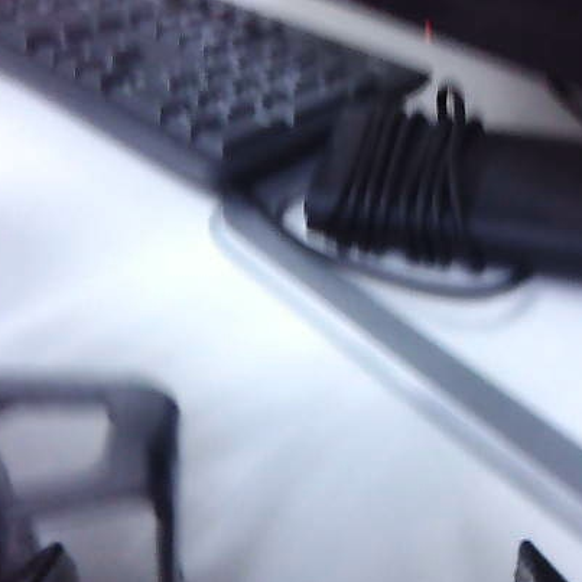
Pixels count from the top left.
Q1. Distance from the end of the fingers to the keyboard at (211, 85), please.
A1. Distance is 24.5 centimetres.

